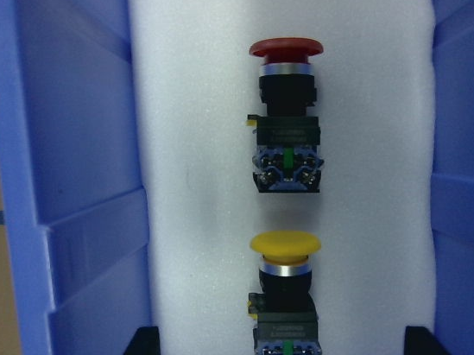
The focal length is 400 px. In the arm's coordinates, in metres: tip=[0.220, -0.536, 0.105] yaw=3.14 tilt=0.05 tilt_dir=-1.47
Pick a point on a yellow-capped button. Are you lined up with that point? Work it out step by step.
Yellow-capped button: pixel (281, 247)
Spot straight below the gripper: (279, 292)
Offset right in the picture ≈ 0.002 m
Offset up in the picture ≈ 0.025 m
Picture right, in the arm's axes = (cos(yaw), sin(yaw)) = (cos(3.14), sin(3.14)) = (-1.000, 0.002)
Picture up, in the arm's axes = (-sin(yaw), cos(yaw)) = (-0.002, -1.000)
Move = offset right × picture right + offset up × picture up = 0.002 × (-1.000, 0.002) + 0.025 × (-0.002, -1.000) = (-0.002, -0.025) m
Target = tip + move = (0.220, -0.536) + (-0.002, -0.025) = (0.218, -0.561) m
Distance to move = √((-0.002)² + (-0.025)²) = 0.025 m
Lined up (within 0.02 m)? 0.025 ≥ 0.02, so no
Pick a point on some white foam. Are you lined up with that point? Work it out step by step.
White foam: pixel (195, 29)
Spot straight below the gripper: (279, 292)
Offset right in the picture ≈ -0.043 m
Offset up in the picture ≈ 0.146 m
Picture right, in the arm's axes = (cos(yaw), sin(yaw)) = (cos(3.14), sin(3.14)) = (-1.000, 0.002)
Picture up, in the arm's axes = (-sin(yaw), cos(yaw)) = (-0.002, -1.000)
Move = offset right × picture right + offset up × picture up = -0.043 × (-1.000, 0.002) + 0.146 × (-0.002, -1.000) = (0.043, -0.146) m
Target = tip + move = (0.220, -0.536) + (0.043, -0.146) = (0.263, -0.682) m
Distance to move = √(0.043² + (-0.146)²) = 0.152 m
Lined up (within 0.02 m)? 0.152 ≥ 0.02, so no
